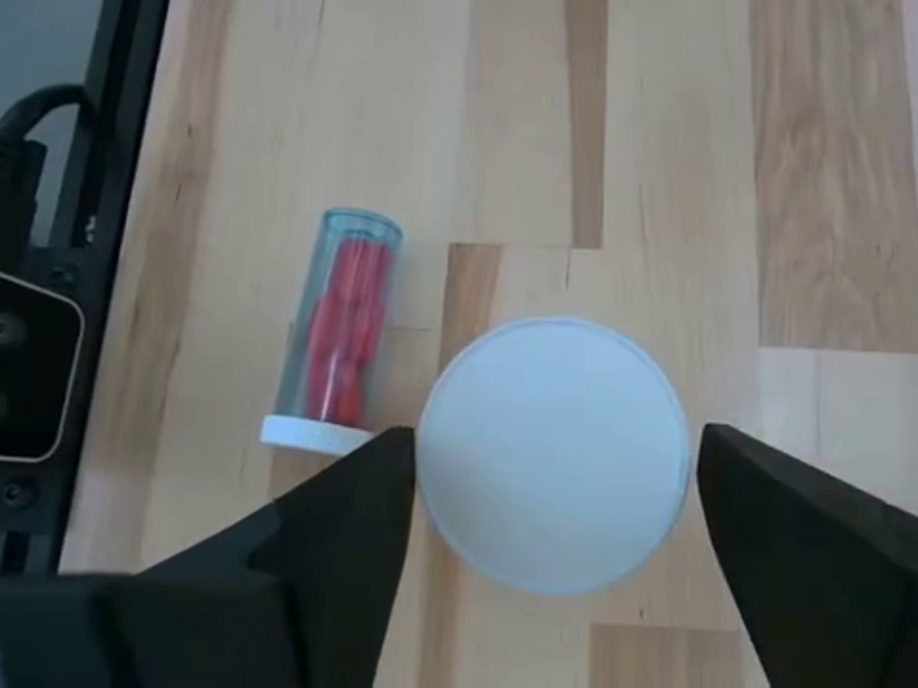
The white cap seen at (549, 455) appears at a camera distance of 0.10 m.
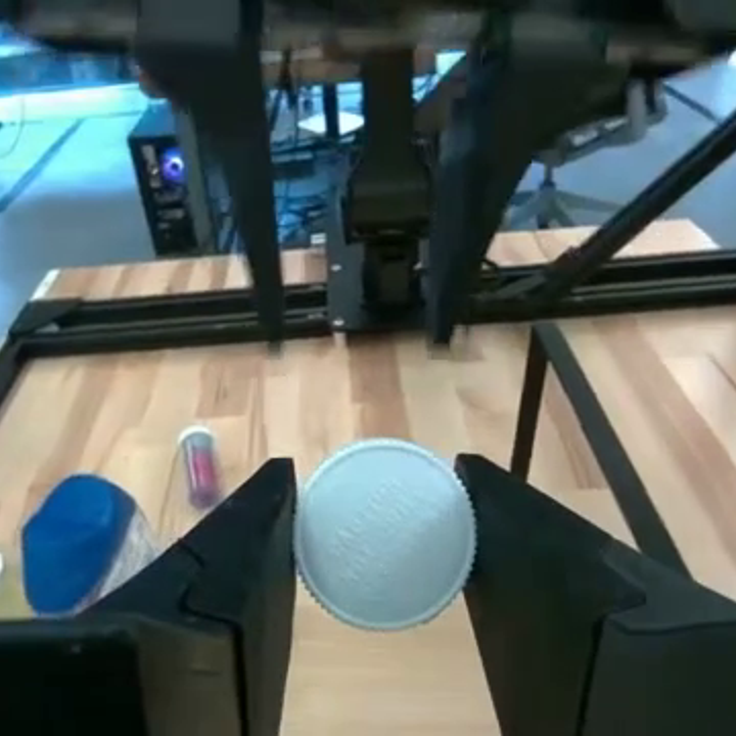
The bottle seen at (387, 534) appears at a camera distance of 0.09 m.
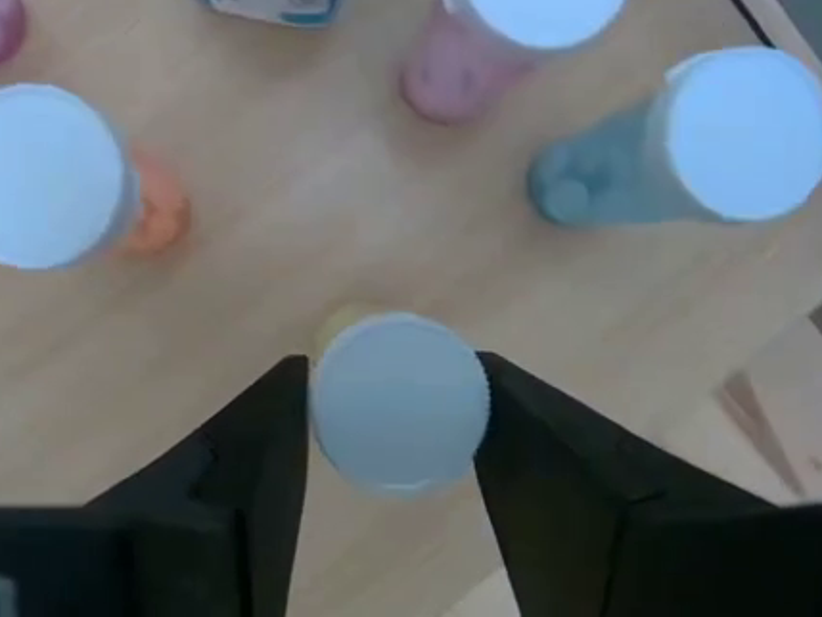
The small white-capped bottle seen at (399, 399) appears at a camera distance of 0.09 m.
